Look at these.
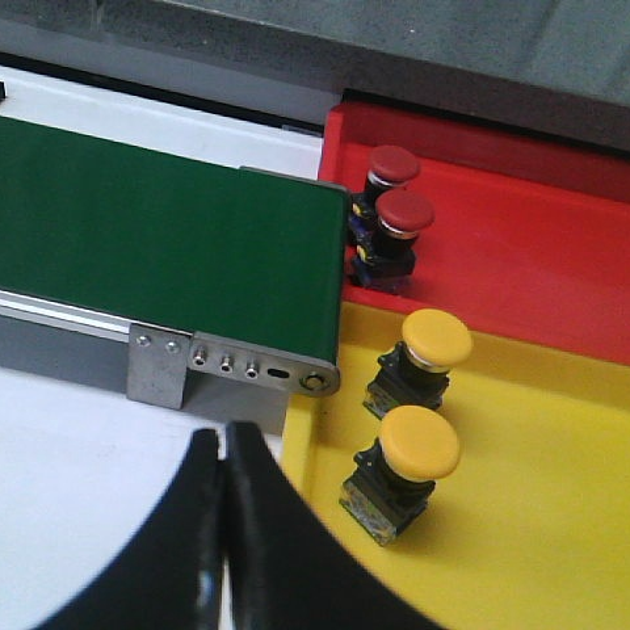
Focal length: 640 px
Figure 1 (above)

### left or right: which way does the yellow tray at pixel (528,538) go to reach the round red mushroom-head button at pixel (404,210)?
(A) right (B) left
(B) left

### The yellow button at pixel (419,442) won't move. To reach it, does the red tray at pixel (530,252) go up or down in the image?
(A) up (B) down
(B) down

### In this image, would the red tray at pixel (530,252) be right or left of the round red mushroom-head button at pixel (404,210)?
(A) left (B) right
(B) right

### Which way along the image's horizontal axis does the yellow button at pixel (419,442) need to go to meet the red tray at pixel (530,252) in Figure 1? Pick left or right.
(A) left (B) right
(B) right

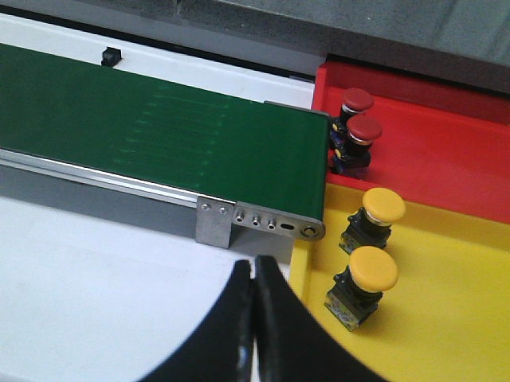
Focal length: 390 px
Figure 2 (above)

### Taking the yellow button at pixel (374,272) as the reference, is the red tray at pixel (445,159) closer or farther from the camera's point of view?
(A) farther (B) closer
(A) farther

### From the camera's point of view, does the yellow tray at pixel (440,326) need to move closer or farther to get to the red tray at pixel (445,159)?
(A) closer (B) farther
(B) farther

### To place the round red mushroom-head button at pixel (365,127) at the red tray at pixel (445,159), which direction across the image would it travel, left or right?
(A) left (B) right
(B) right

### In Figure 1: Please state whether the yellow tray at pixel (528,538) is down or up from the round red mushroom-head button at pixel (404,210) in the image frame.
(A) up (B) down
(B) down

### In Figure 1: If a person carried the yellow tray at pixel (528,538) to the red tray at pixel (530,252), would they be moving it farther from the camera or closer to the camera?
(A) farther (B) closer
(A) farther

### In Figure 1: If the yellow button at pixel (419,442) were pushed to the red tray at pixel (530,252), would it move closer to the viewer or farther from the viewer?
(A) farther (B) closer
(A) farther

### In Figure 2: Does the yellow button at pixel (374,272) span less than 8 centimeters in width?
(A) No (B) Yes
(B) Yes

